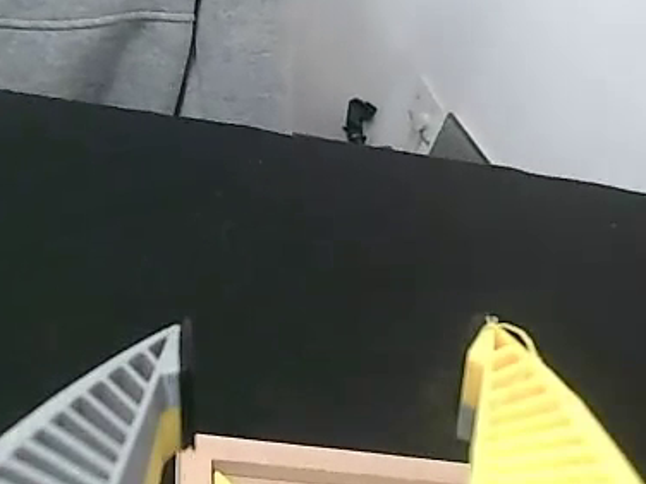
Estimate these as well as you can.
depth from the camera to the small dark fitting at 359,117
around 121.2 centimetres
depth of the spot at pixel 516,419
around 10.9 centimetres
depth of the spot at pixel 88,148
around 38.4 centimetres
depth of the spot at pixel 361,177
around 44.8 centimetres
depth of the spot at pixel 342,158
around 45.8 centimetres
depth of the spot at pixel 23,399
around 25.6 centimetres
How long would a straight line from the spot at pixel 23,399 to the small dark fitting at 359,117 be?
around 99.9 centimetres
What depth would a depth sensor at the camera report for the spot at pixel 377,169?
around 46.1 centimetres
